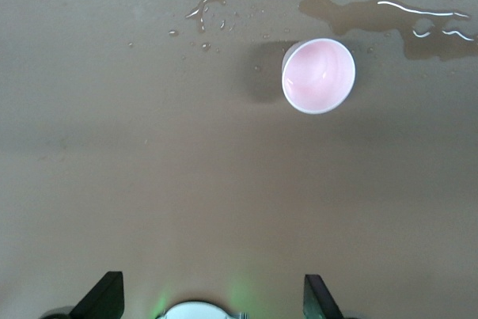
Q: Break down the path from the hand to the pink cup into its three gripper-frame parts. (in centimeters) Round it. Format: JSON Use signs: + is right and up and forward.
A: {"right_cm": 12, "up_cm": 18, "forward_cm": 24}
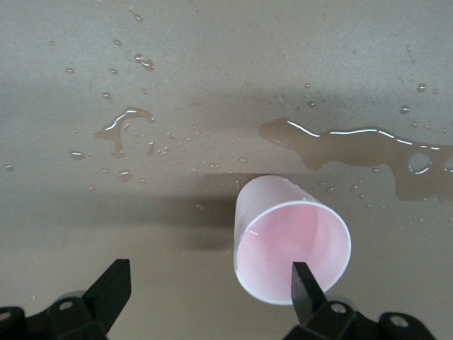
Q: Break down the path from the hand to the pink cup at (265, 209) into its three gripper-frame parts. (in centimeters) Round it. Format: JSON Count right and up and forward as positive.
A: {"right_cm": 3, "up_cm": 4, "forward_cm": 1}
